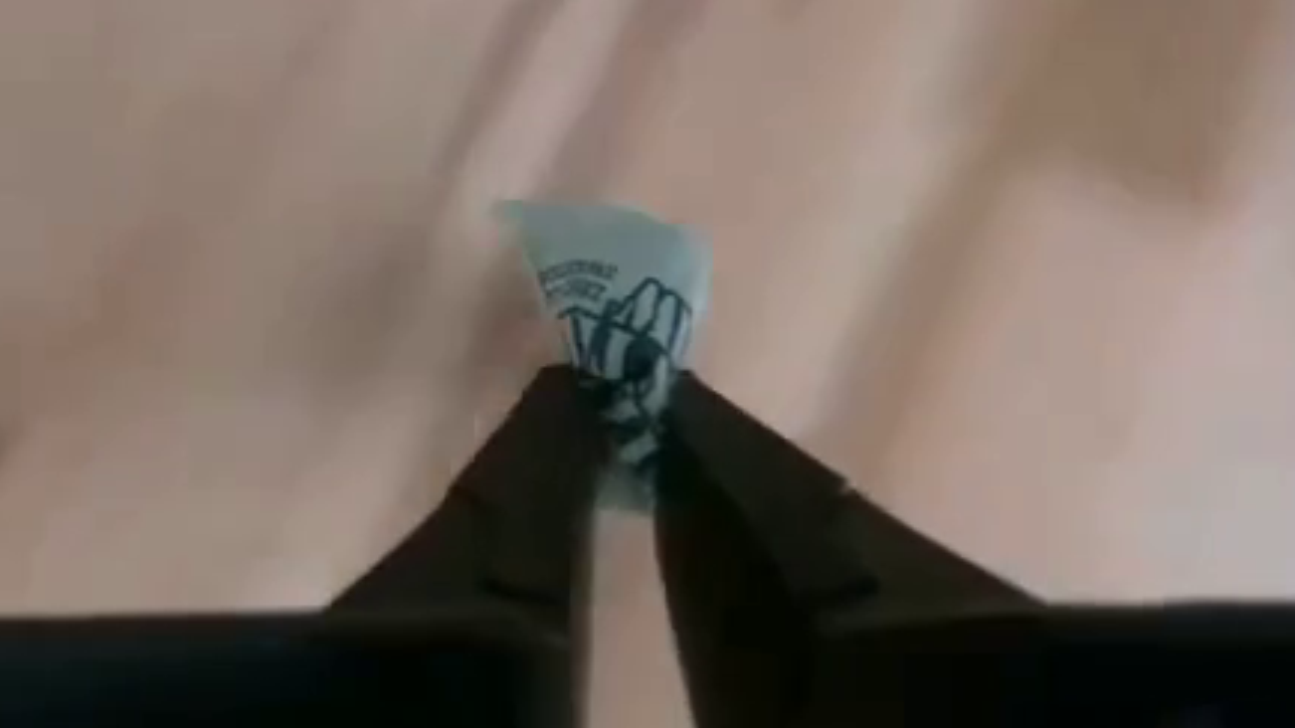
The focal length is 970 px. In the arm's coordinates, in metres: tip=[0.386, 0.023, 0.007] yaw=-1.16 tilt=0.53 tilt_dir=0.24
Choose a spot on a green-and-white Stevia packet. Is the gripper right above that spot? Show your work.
Green-and-white Stevia packet: pixel (625, 335)
Where the gripper would land: (607, 404)
Error right in the picture ≈ -0.001 m
Error up in the picture ≈ 0.007 m
Picture right, in the arm's axes = (cos(yaw), sin(yaw)) = (cos(-1.16), sin(-1.16)) = (0.399, -0.917)
Picture up, in the arm's axes = (-sin(yaw), cos(yaw)) = (0.917, 0.399)
Move = error right · picture right + error up · picture up = -0.001 · (0.399, -0.917) + 0.007 · (0.917, 0.399) = (0.006, 0.004) m
Target = tip + move = (0.386, 0.023) + (0.006, 0.004) = (0.392, 0.027) m
Distance to move = √(0.006² + 0.004²) = 0.007 m
Lined up (within 0.02 m)? 0.007 < 0.02, so yes
